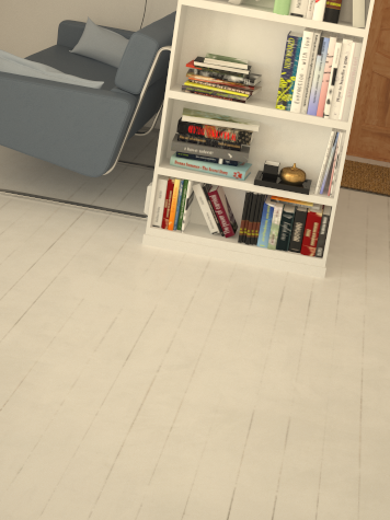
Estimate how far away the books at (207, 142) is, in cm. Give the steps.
Edge pixels: (175, 136), (248, 149)
True size ≈ 29.1 cm
Size in the image = √((248 − 175)² + (149 − 136)²) = 74 px
Focal length ≈ 970 px
Distance = focal length × true size ÷ size in the image = 970 × 29.1 ÷ 74 = 381.4 cm
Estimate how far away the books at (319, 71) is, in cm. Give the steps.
Edge pixels: (325, 37), (311, 115)
True size ≈ 30.2 cm
Size in the image = √((325 − 311)² + (115 − 37)²) = 79 px
Distance = focal length × true size ÷ size in the image = 970 × 30.2 ÷ 79 = 370.8 cm
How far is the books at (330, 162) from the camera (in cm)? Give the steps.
Edge pixels: (336, 130), (322, 194)
True size ≈ 25.3 cm
Size in the image = √((336 − 322)² + (194 − 130)²) = 66 px
Distance = focal length × true size ÷ size in the image = 970 × 25.3 ÷ 66 = 371.8 cm
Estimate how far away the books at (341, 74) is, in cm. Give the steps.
Edge pixels: (348, 39), (334, 119)
True size ≈ 30.7 cm
Size in the image = √((348 − 334)² + (119 − 39)²) = 81 px
Distance = focal length × true size ÷ size in the image = 970 × 30.7 ÷ 81 = 367.6 cm
